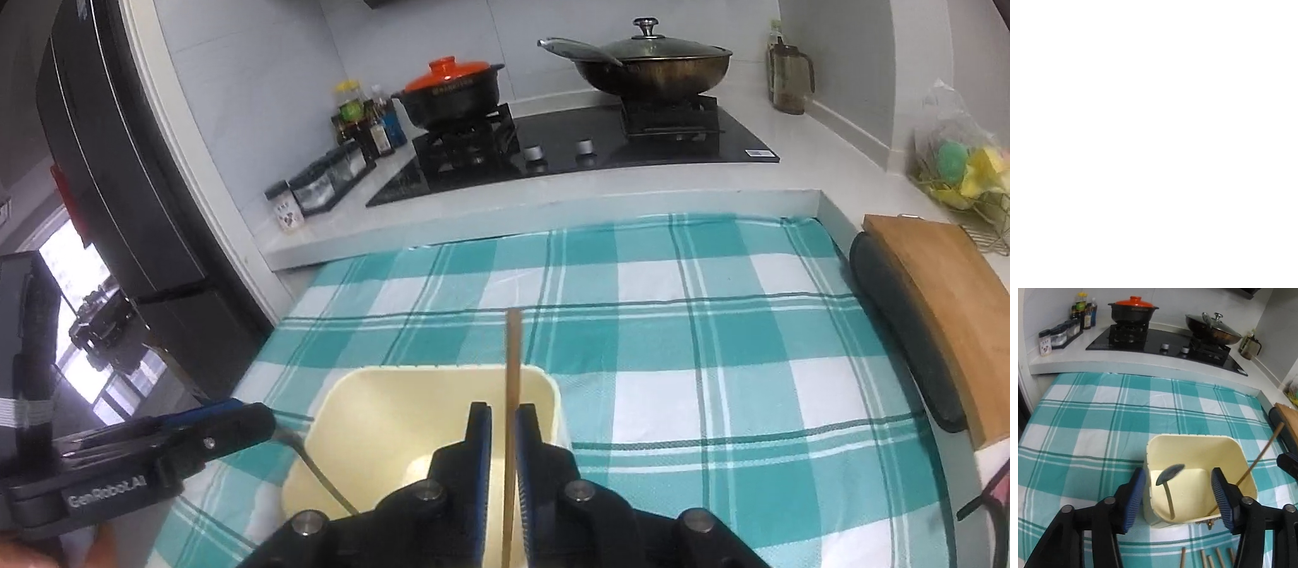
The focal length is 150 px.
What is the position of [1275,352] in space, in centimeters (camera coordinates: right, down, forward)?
(69.1, -46.9, 62.9)

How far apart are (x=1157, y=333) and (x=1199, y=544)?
920 millimetres

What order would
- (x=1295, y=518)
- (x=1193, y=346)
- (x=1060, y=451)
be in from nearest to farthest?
(x=1295, y=518)
(x=1060, y=451)
(x=1193, y=346)

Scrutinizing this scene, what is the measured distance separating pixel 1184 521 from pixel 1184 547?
0.432ft

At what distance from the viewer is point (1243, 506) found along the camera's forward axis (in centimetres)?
6.7

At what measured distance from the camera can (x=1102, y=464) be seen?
29.7cm

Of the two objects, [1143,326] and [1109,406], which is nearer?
[1109,406]

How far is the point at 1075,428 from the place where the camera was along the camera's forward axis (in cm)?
33.8

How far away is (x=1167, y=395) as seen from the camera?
1.551 ft

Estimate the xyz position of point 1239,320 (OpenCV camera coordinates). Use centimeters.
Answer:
(53.3, -76.5, 75.3)

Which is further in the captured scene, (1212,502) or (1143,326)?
(1143,326)

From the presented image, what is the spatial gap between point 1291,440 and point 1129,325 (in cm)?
82.3

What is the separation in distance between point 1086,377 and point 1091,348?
0.467 ft

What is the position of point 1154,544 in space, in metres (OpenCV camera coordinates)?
(-0.014, 0.204, 0.211)

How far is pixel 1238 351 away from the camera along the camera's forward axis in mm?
924

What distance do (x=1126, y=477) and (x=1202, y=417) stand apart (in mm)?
278

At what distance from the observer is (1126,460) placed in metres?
0.314

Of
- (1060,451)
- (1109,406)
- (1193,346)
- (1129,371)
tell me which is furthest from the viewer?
(1193,346)

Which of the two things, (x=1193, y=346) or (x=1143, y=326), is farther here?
(x=1193, y=346)

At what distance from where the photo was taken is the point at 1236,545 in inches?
8.36

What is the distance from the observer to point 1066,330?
1.622 feet

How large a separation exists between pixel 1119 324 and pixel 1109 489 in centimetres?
67.7

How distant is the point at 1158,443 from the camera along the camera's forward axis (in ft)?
0.739
